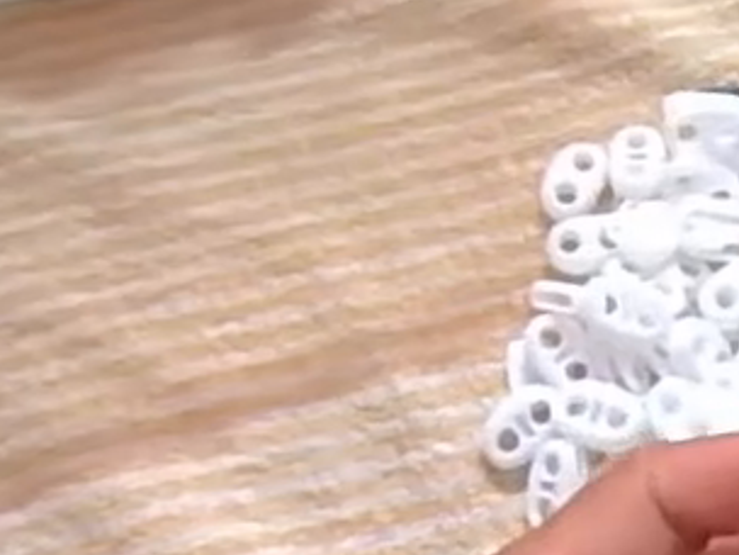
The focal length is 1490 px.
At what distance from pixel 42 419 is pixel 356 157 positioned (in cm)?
10.0

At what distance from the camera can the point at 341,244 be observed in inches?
15.51

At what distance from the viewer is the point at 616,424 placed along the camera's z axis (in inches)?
13.60

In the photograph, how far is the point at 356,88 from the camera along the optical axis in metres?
0.41

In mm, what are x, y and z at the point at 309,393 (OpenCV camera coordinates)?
(-14, 28, 381)

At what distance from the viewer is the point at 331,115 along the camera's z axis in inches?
16.15

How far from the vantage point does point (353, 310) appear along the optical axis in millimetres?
386

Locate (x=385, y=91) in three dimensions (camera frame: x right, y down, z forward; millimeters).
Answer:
(4, -51, 410)

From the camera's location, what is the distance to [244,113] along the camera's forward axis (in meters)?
0.42

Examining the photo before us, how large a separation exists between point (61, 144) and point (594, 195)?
0.477ft

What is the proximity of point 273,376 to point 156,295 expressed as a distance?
1.54 inches

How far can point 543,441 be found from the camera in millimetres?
355

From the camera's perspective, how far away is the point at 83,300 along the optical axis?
0.40 metres

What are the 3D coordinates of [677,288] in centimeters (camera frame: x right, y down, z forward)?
(7.4, 0.3, 35.8)

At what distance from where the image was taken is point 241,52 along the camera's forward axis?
0.42m
